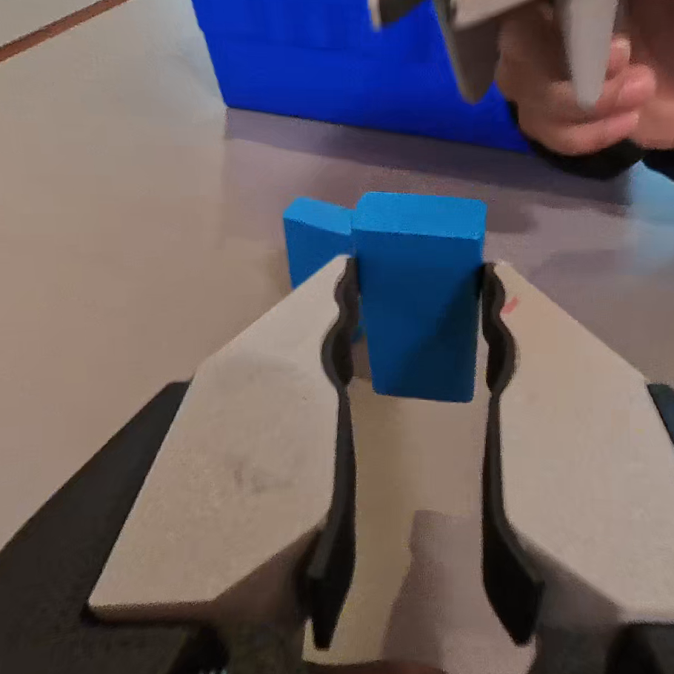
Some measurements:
Between the point at (381, 94) and the point at (256, 424), which is further from where the shot was taken?
The point at (381, 94)
Depth of the point at (564, 515) from the viewer?
7.0 cm
In three-dimensional space, how far apart are the point at (429, 554) and the point at (522, 384)?
12.8 cm
The point at (381, 94) is how far from the point at (564, 515)?
33.9 cm
Tell me how far it is between the point at (461, 293) and the point at (256, 424).
6.8 cm
Tell me: the point at (227, 84) or the point at (461, 293), which is nearer the camera?
The point at (461, 293)
